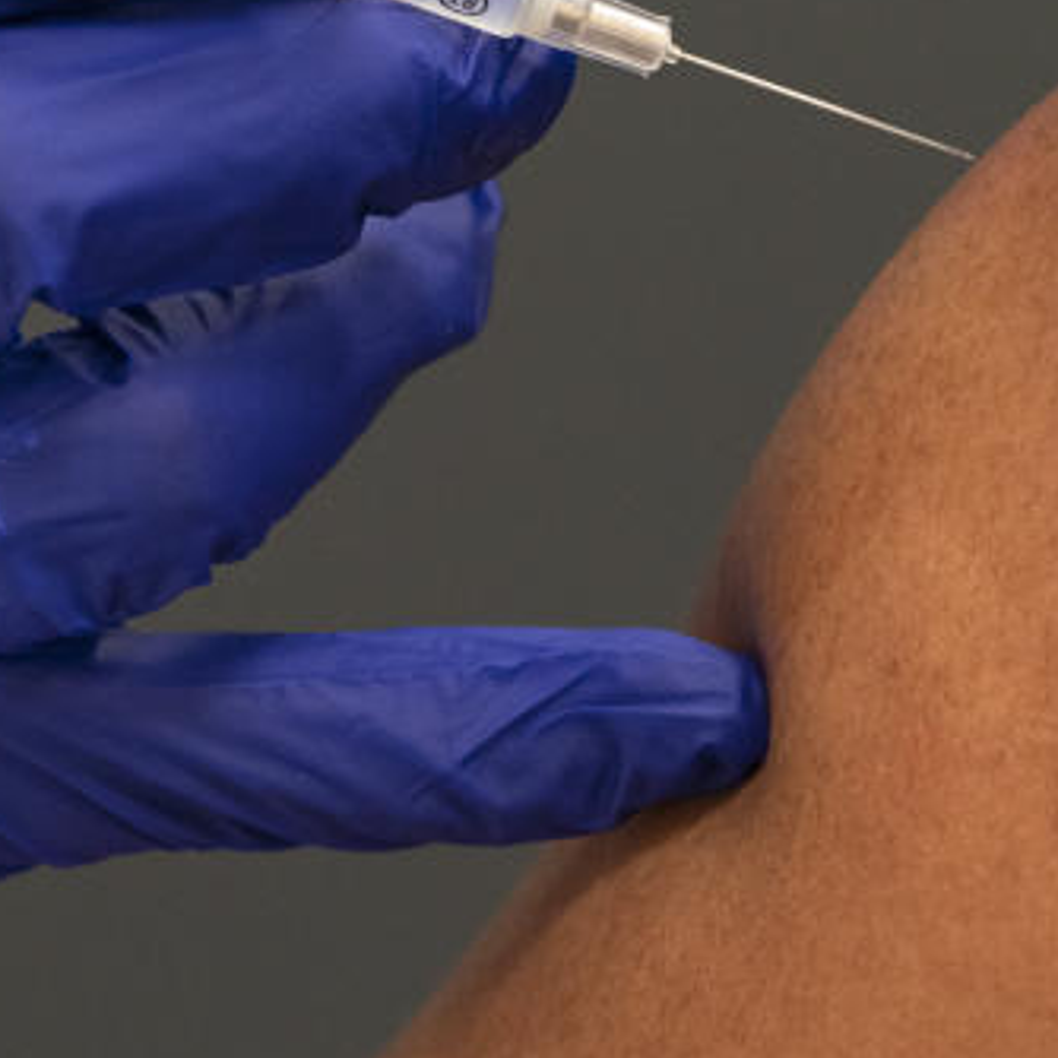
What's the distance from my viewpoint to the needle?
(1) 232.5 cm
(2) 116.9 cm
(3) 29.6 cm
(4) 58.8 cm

3

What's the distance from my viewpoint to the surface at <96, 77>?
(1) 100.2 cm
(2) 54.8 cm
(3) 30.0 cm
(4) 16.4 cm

3

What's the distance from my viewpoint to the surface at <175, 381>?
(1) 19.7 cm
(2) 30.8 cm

2

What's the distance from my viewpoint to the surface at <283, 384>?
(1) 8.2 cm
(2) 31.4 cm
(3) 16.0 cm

2

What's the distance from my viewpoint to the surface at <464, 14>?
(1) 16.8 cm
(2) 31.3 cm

2

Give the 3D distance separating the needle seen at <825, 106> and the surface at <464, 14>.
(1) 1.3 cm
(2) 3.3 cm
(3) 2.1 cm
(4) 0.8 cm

2

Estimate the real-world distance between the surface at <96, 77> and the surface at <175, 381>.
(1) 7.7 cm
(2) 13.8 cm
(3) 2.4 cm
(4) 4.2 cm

3

